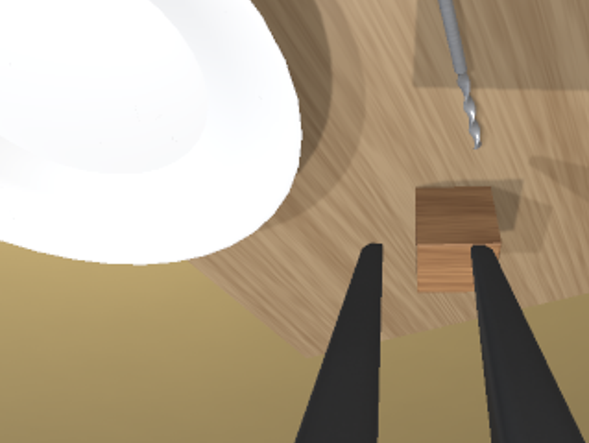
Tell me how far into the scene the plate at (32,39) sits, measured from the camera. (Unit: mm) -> Around 173mm
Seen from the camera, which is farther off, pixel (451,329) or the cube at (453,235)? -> Pixel (451,329)
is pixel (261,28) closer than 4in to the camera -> Nope
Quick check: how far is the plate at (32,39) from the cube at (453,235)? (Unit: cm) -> Around 15cm
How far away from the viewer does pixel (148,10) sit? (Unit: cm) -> Around 16cm
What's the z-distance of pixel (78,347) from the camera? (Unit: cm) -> Around 34cm
